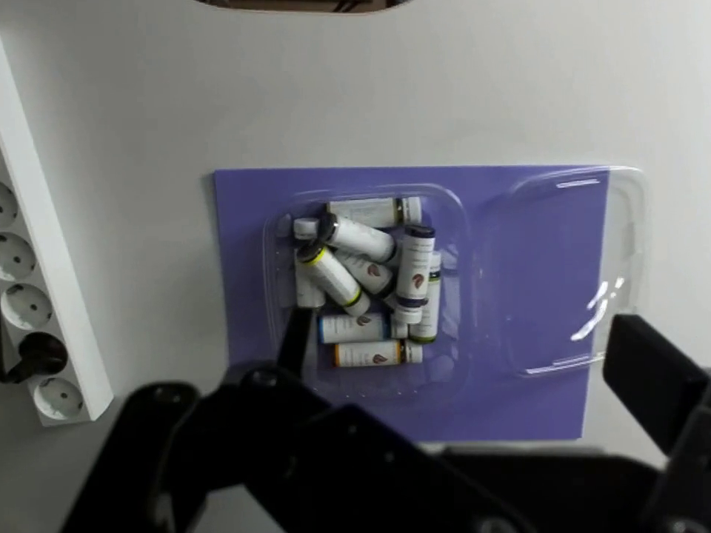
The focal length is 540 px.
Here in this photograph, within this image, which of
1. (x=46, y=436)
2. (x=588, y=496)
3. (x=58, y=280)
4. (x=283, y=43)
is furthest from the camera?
(x=46, y=436)

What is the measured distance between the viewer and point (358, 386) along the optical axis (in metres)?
0.499

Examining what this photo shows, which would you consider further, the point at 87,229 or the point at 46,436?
the point at 46,436

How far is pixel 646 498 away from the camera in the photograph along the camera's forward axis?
0.082m

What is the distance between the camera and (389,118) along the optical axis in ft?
1.426

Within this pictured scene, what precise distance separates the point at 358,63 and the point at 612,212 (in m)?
0.245

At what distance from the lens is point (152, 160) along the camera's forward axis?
1.454 ft

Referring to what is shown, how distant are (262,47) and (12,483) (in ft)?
1.545

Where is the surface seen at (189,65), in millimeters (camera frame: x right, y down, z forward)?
(-128, -156, 423)

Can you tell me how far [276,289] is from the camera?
0.475 m

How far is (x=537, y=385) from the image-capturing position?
0.502 meters

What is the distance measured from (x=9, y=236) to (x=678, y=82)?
54.2cm

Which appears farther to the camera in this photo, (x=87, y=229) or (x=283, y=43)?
(x=87, y=229)

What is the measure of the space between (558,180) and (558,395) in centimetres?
20.2

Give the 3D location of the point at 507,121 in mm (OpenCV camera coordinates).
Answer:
(122, -116, 436)

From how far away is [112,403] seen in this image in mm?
504

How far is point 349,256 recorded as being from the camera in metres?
0.439

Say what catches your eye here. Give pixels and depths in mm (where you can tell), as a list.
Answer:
- clear lid (552,273)
- clear plastic container (452,354)
- flat purple sheet (240,304): 479 mm
